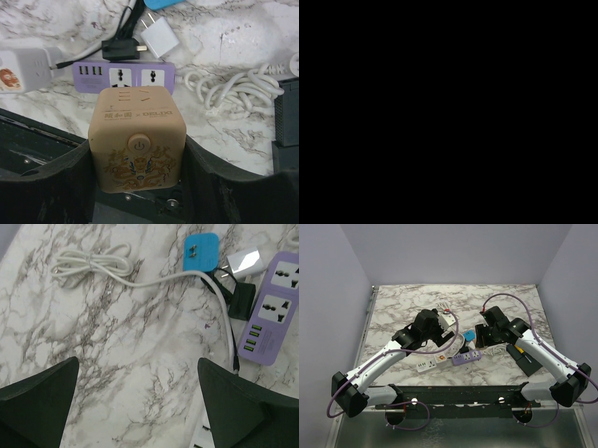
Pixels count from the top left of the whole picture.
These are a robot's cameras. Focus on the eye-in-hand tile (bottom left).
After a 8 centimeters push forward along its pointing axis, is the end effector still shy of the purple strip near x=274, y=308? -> yes
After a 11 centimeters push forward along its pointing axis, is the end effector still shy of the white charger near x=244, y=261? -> yes
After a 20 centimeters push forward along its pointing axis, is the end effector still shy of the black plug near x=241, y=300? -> no
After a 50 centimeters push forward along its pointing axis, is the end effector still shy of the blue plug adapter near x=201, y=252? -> no
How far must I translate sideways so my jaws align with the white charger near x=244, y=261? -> right 6.0 inches
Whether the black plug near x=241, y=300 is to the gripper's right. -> yes
